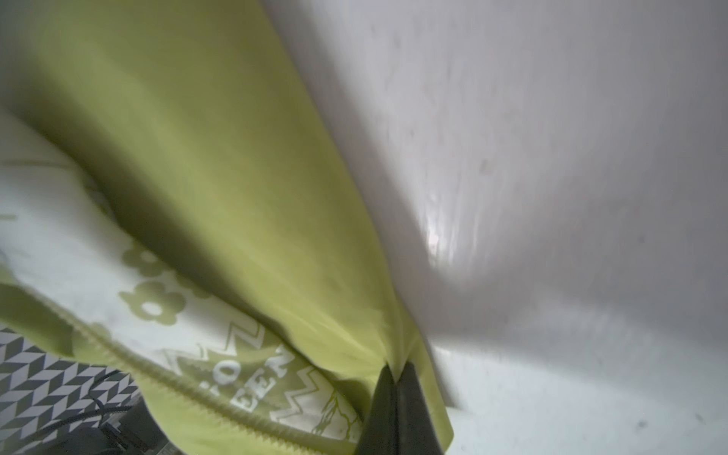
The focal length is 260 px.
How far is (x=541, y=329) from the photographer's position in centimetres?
8.1

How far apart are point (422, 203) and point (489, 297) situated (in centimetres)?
3.9

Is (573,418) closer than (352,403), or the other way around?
(573,418)

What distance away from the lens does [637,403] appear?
0.08m

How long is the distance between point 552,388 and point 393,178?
3.48 inches

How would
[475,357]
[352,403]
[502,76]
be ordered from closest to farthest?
[502,76] < [475,357] < [352,403]

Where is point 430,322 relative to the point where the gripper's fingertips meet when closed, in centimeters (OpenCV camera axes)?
(2.1, -1.7, 0.8)

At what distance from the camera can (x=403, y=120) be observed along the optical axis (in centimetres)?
5.9

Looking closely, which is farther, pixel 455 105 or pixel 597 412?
pixel 597 412

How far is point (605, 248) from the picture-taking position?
5.9cm

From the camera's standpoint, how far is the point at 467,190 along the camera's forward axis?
0.206 feet

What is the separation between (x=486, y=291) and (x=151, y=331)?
0.12 m

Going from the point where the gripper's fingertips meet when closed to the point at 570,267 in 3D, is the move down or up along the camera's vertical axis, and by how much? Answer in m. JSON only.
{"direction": "up", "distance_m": 0.042}

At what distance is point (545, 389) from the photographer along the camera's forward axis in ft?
0.30

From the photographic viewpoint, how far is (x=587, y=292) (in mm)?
68

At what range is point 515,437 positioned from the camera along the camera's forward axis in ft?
0.35

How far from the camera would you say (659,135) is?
4.6 cm

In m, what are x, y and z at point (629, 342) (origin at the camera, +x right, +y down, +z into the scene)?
(0.068, 0.028, 0.070)

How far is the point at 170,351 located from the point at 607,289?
0.480 feet

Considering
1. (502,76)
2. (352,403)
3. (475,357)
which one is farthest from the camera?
(352,403)

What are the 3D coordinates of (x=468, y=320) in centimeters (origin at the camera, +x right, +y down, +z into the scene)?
(3.2, 3.0, 9.3)

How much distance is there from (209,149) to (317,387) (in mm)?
104

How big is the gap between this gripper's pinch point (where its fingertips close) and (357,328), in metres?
0.02

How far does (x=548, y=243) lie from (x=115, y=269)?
0.399 ft

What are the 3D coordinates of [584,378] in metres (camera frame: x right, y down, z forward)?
(0.065, 0.044, 0.081)

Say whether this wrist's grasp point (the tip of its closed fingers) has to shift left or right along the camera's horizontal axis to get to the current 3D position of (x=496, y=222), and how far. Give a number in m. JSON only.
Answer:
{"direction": "right", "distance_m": 0.031}

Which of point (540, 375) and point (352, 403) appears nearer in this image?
point (540, 375)
